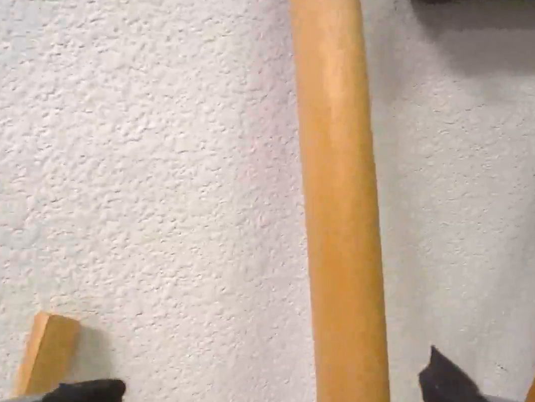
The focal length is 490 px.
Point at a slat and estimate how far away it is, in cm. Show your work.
Location: (335, 186)
Opposite edges: (308, 268), (381, 263)
Apparent size = √((381 - 308)² + (268 - 263)²) = 73 px
Physical size ≈ 2.9 cm
Depth = focal length × physical size / apparent size = 490 × 2.9 / 73 = 19.5 cm
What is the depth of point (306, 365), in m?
0.312
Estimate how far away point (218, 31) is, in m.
0.248
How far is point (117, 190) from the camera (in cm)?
26.0
